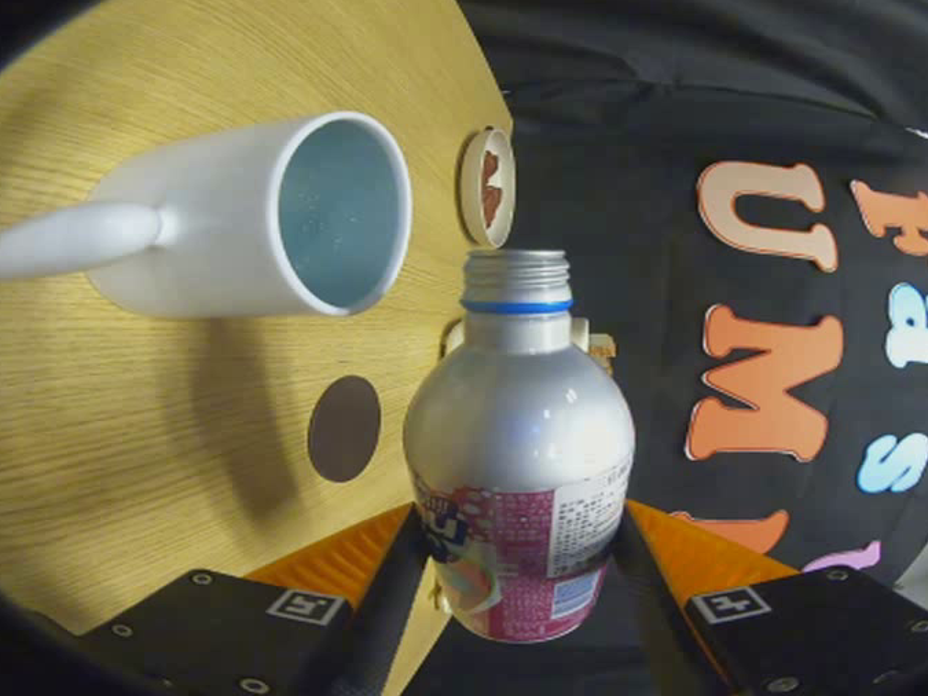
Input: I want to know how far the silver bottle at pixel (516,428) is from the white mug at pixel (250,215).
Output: They're about 8.9cm apart.
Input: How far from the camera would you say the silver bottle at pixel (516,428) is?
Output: It's roughly 10.4cm from the lens.
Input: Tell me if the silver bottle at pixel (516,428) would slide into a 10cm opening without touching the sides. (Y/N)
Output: Y
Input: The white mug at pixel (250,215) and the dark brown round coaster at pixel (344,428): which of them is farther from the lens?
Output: That's the dark brown round coaster.
